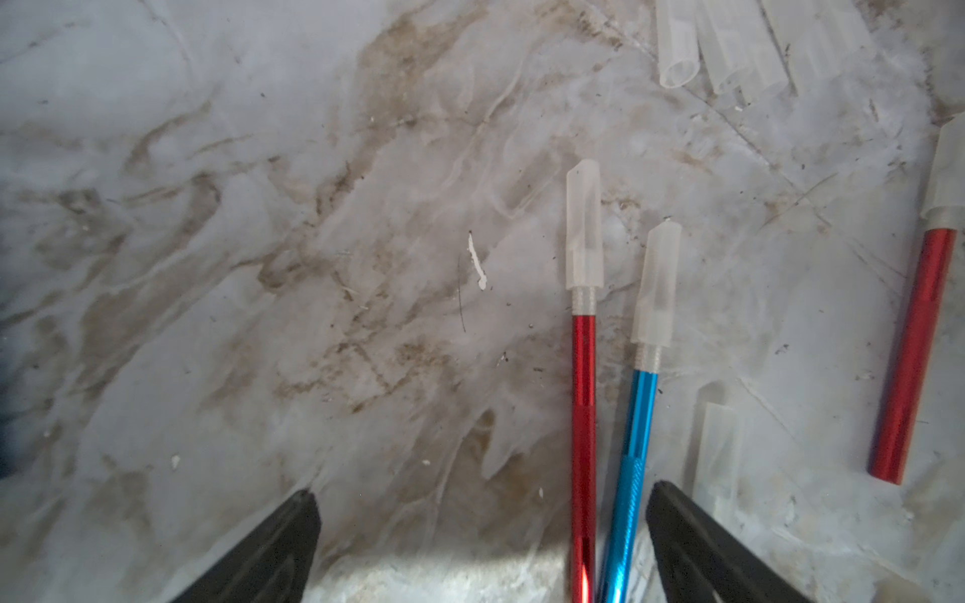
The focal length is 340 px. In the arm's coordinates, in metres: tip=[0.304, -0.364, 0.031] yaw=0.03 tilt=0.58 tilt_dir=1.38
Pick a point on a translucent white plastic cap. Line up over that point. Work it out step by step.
Translucent white plastic cap: pixel (658, 283)
Going straight down, the gripper lands at: (469, 480)
Offset right in the image ≈ 0.064 m
Offset up in the image ≈ 0.062 m
Image right, in the arm's axes = (cos(yaw), sin(yaw)) = (cos(0.03), sin(0.03)) = (1.000, 0.030)
Image up, in the arm's axes = (-sin(yaw), cos(yaw)) = (-0.030, 1.000)
Move = offset right × image right + offset up × image up = 0.064 × (1.000, 0.030) + 0.062 × (-0.030, 1.000) = (0.062, 0.064) m
Goal = tip + move = (0.304, -0.364) + (0.062, 0.064) = (0.366, -0.300) m
Distance to move = √(0.062² + 0.064²) = 0.089 m
Lined up to begin with (within 0.02 m)? 0.089 ≥ 0.02, so no
